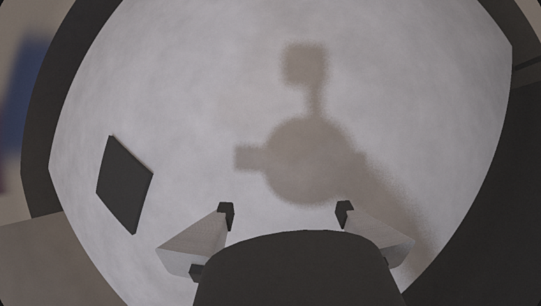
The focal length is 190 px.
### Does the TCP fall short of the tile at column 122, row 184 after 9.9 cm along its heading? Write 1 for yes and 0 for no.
0

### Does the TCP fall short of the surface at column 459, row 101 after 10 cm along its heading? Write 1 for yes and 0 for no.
0

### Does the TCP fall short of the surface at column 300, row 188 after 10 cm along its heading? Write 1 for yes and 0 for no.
0

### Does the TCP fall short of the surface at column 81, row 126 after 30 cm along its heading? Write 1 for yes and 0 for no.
0

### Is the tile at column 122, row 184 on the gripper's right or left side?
Left, no doubt.

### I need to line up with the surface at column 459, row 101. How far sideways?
My estimate is 0.232 m right.

